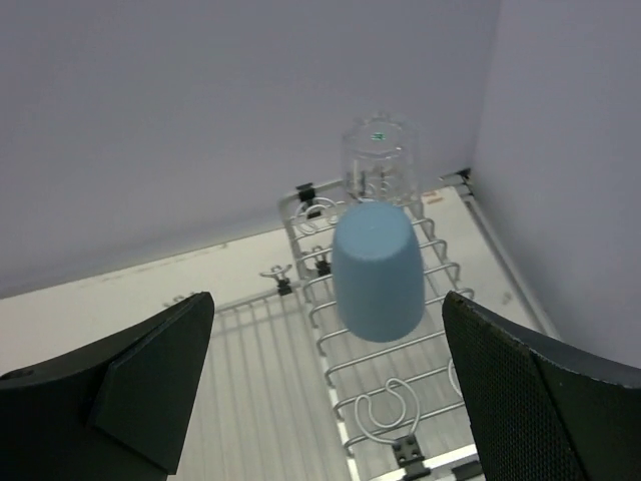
- Please tell me whether the spot at pixel x=271, y=196 or the spot at pixel x=489, y=299 is farther from the camera.
- My answer is the spot at pixel x=271, y=196.
- Please tell me whether the spot at pixel x=119, y=418 or the spot at pixel x=178, y=195 is farther from the camera.
- My answer is the spot at pixel x=178, y=195.
- Please tell me whether the spot at pixel x=111, y=58 or the spot at pixel x=593, y=359 is farther from the camera.
- My answer is the spot at pixel x=111, y=58.
- Looking at this photo, what's the depth of the spot at pixel x=576, y=269 (millimetres)? No need to be exact.
- 517mm or so.
- Q: distance between the spot at pixel x=593, y=359 and the spot at pixel x=271, y=196 (millimetres)? No need to be exact.
- 675mm
- Give the 3D distance separating the spot at pixel x=111, y=58 and the spot at pixel x=178, y=195. Measure in millimetres. No need to be exact.
- 242mm
